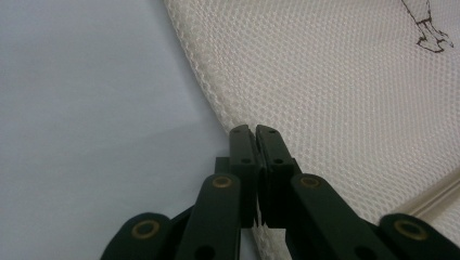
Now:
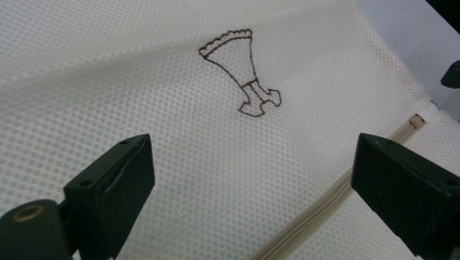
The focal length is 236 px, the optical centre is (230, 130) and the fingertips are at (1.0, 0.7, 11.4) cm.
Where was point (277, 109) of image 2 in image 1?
[453, 50]
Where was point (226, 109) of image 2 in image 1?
[405, 42]
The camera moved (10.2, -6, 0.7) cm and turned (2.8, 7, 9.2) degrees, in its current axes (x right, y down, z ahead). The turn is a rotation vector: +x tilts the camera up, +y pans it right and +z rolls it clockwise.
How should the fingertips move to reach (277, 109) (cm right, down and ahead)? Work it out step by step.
In image 1: (453, 50)
Lens distortion: small
Without the rotation = (453, 50) rotated by (-2.8, -7, -9.2) degrees = (388, 41)
Disparity in x = 388 - 277 = 111 px
Pixels from centre = 388 - 230 = 158 px
Depth = (focal length * move right - pixels from centre * move ahead) / disparity = (236 * 10.2 - 158 * 0.7) / 111 = (2407.2 - 110.6) / 111 = 2296.6 / 111 = 20.7 cm
Right of the camera = (x - centre x) * depth / focal length = (277 - 230) * 20.7 / 236 = 4.1 cm
Down from the camera = (y - centre y) * depth / focal length = (109 - 130) * 20.7 / 236 = -1.8 cm
From the fingertips = (right, down, depth) - fingertips = (4.1, -1.8, 20.7) - (1.0, 0.7, 11.4) = (3.1, -2.5, 9.3) cm
Between the fingers? no
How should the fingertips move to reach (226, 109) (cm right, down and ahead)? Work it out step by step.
In image 1: (405, 42)
Lens distortion: small
Without the rotation = (405, 42) rotated by (-2.8, -7, -9.2) degrees = (348, 39)
Disparity in x = 348 - 226 = 122 px
Pixels from centre = 348 - 230 = 118 px
Depth = (focal length * move right - pixels from centre * move ahead) / disparity = (236 * 10.2 - 118 * 0.7) / 122 = (2407.2 - 82.6) / 122 = 2324.6 / 122 = 19.1 cm
Right of the camera = (x - centre x) * depth / focal length = (226 - 230) * 19.1 / 236 = -0.3 cm
Down from the camera = (y - centre y) * depth / focal length = (109 - 130) * 19.1 / 236 = -1.7 cm
From the fingertips = (right, down, depth) - fingertips = (-0.3, -1.7, 19.1) - (1.0, 0.7, 11.4) = (-1.3, -2.4, 7.7) cm
Between the fingers? no
